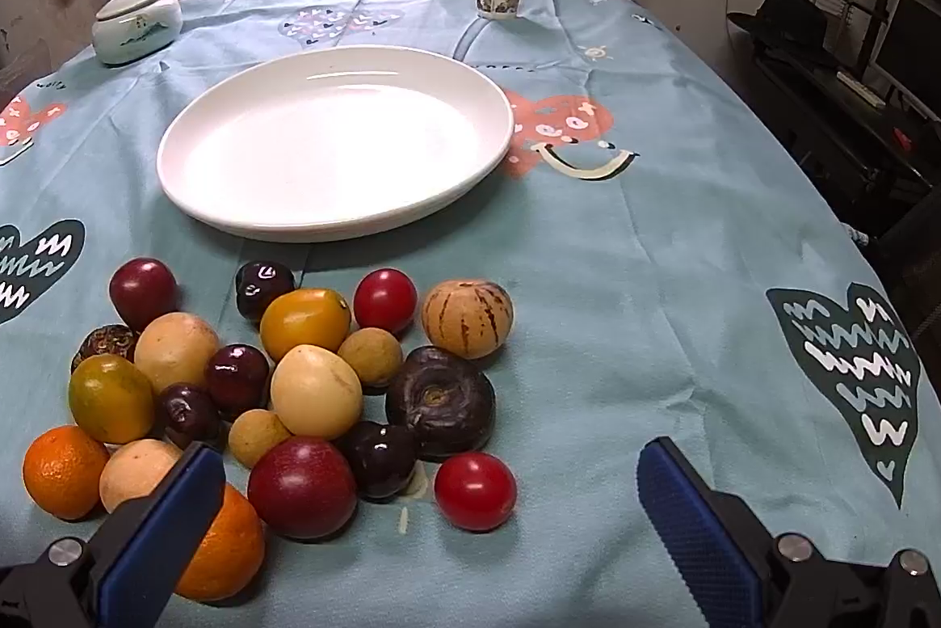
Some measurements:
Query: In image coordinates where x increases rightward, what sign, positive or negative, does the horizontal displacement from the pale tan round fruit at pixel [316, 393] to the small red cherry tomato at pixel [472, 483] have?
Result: positive
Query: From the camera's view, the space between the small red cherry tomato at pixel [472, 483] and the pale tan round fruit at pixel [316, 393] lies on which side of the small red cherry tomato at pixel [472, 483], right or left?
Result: left
